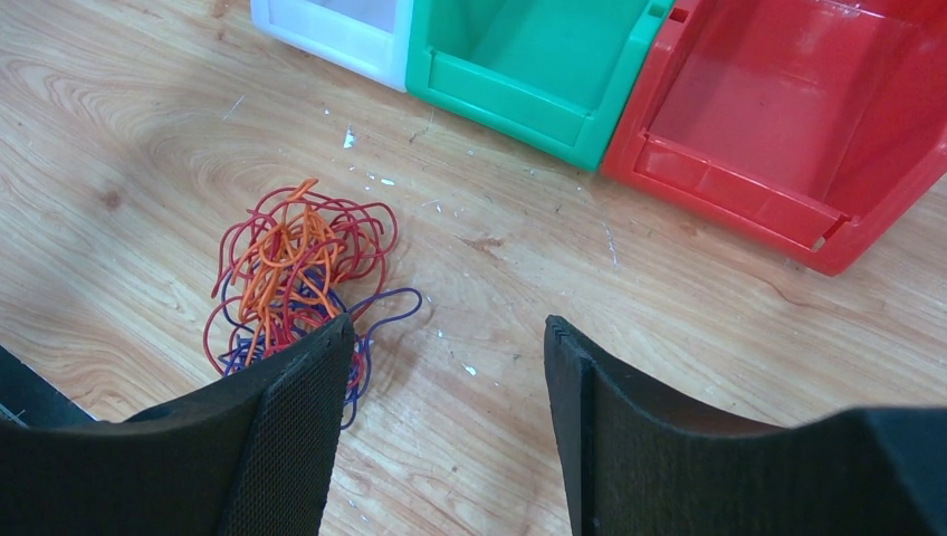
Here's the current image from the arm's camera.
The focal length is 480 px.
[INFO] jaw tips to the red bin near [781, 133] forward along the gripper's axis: 0.147 m
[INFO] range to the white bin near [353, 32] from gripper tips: 0.213 m
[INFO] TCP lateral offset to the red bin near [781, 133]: Right 0.180 m
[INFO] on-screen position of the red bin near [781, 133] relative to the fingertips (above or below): Above
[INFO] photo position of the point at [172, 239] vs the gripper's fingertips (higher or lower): Higher
